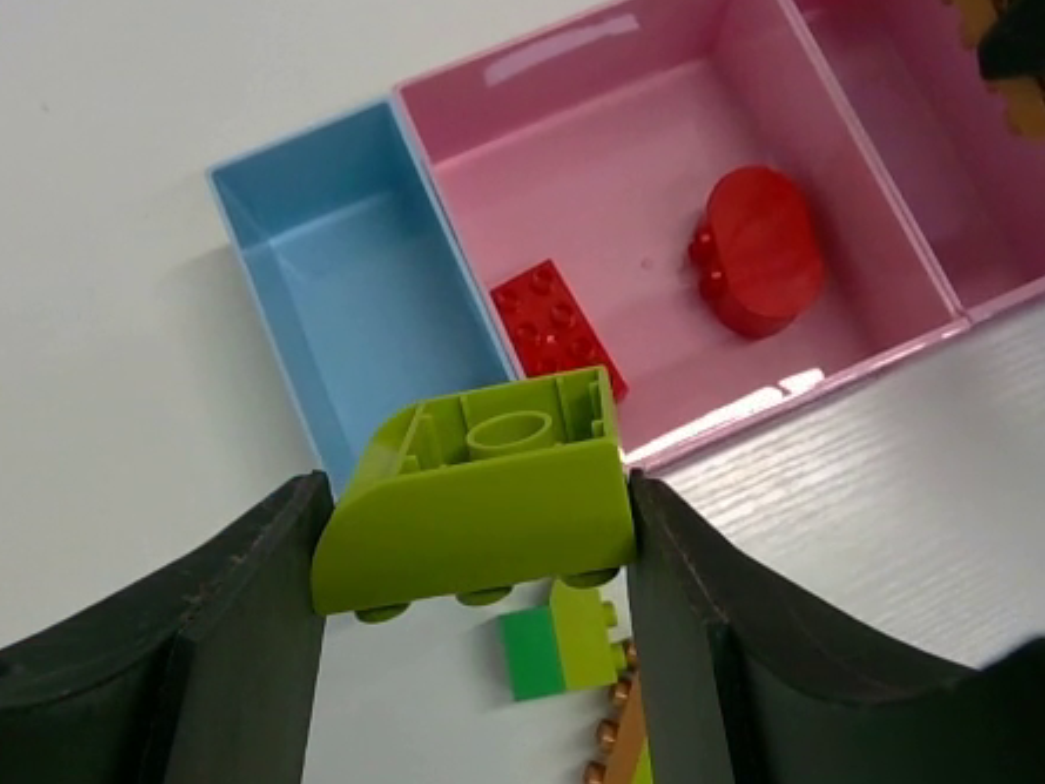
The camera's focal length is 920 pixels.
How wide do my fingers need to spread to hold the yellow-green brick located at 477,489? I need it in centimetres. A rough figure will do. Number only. 4
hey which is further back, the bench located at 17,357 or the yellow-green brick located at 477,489 bench
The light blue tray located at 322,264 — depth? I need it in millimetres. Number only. 395
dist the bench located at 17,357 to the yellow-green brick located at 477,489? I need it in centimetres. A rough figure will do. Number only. 34
